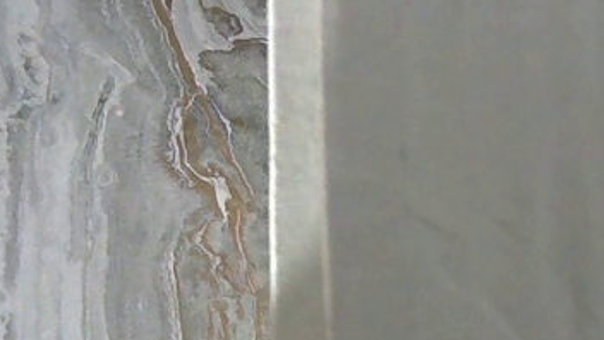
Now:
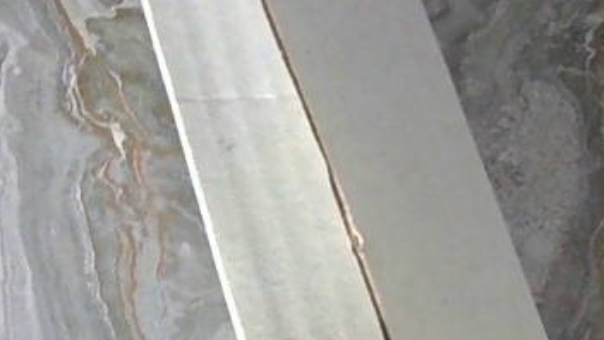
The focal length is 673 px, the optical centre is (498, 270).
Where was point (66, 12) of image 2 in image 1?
[178, 44]
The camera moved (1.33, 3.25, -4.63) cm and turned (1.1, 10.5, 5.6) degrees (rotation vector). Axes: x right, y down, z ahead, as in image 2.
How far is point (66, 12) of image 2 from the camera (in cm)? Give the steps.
Same point in image 1: (178, 44)
Lens distortion: too large to triangulate
Depth ~ 20.0 cm
